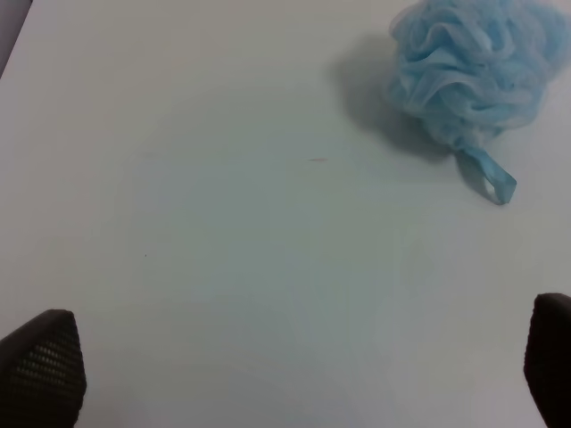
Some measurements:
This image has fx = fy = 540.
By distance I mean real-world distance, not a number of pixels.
distance from the spot at pixel (x=332, y=54) to the spot at pixel (x=334, y=122) - 8.8 centimeters
the spot at pixel (x=459, y=186) distance to camera - 44.3 centimeters
closer: the spot at pixel (x=500, y=25) or the spot at pixel (x=266, y=168) - the spot at pixel (x=500, y=25)
range to the spot at pixel (x=332, y=54) - 53.0 centimeters
camera-nearest of the spot at pixel (x=89, y=132) and the spot at pixel (x=120, y=297) - the spot at pixel (x=120, y=297)
sensor-to-spot at pixel (x=334, y=122) distance - 48.2 centimeters
